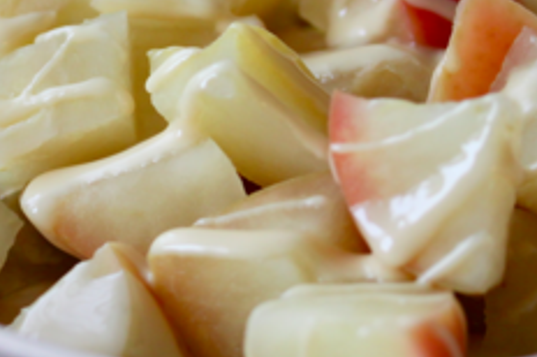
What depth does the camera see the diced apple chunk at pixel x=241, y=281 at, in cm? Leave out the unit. 25.8
